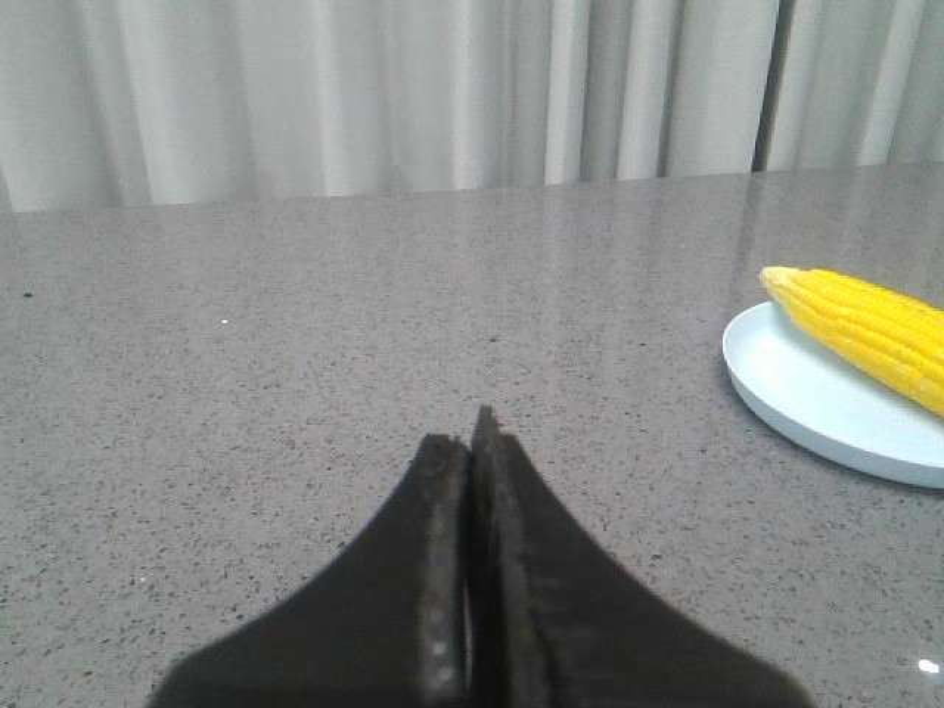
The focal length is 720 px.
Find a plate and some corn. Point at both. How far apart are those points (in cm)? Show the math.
Plate: pixel (826, 406), depth ≈ 40.2 cm
Corn: pixel (872, 332), depth ≈ 40.6 cm
Offset across the image ≈ 4.9 cm
Depth offset = 40.6 − 40.2 = 0.4 cm
Total distance = √(offset across the image² + depth offset²) = √(4.9² + 0.4²) = 4.9 cm
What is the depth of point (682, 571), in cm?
30.3
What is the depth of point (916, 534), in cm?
32.0
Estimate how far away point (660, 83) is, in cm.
77.7
